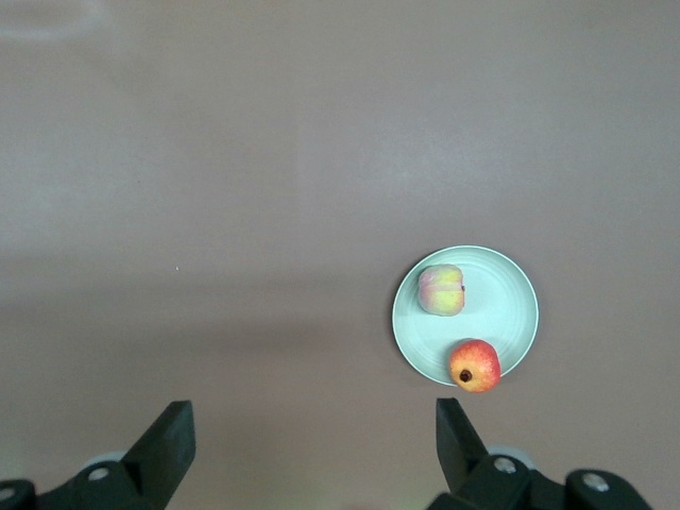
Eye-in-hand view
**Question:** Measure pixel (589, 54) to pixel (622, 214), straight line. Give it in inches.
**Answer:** 9.5 inches

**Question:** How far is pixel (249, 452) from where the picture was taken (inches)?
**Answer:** 27.8 inches

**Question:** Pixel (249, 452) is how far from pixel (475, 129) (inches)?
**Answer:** 25.6 inches

